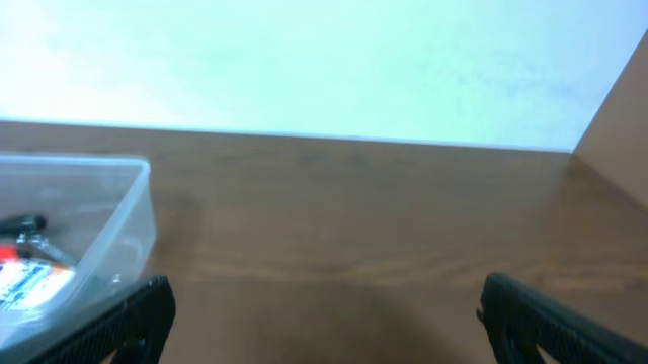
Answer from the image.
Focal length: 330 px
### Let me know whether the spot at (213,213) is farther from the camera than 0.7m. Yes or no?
no

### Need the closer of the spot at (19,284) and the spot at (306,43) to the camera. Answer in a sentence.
From the camera's viewpoint, the closer of the spot at (19,284) and the spot at (306,43) is the spot at (19,284).

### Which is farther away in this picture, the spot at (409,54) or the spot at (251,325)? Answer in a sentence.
Measured from the camera, the farther of the spot at (409,54) and the spot at (251,325) is the spot at (409,54).

